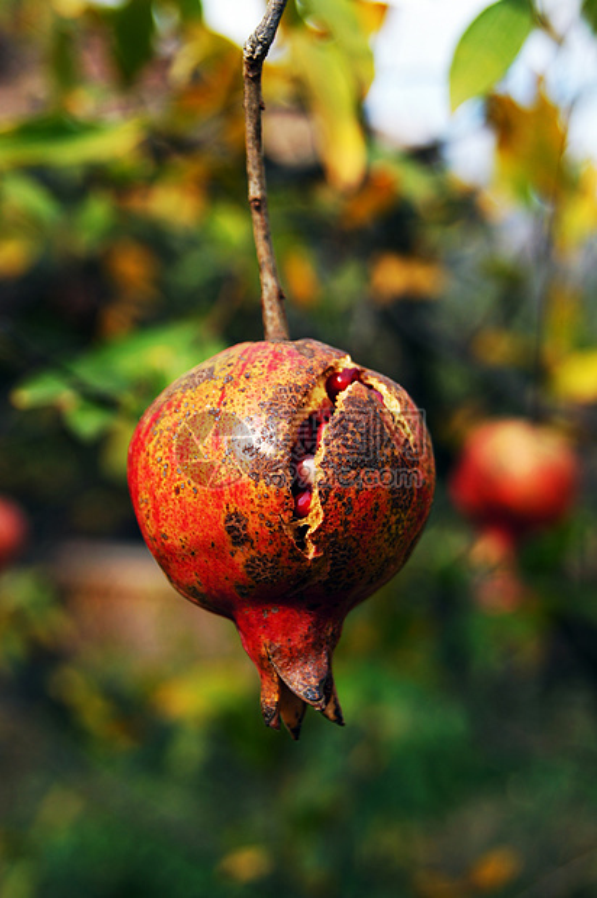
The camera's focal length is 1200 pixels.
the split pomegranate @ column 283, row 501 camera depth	27.5 centimetres
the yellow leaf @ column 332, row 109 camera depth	41.4 centimetres
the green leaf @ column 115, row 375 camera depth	47.0 centimetres
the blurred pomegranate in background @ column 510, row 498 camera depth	58.5 centimetres
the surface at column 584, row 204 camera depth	66.4 centimetres
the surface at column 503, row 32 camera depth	32.2 centimetres
